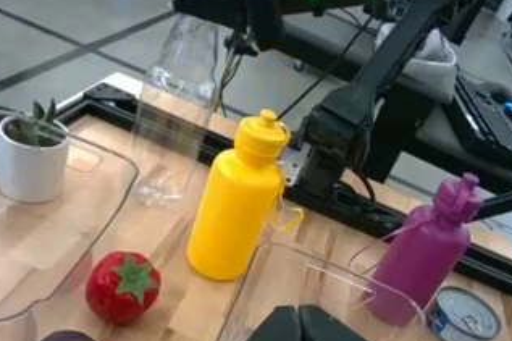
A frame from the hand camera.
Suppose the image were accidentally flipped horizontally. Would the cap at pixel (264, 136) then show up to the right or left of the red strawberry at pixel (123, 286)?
left
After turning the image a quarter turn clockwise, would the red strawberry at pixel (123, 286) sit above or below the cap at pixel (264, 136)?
above
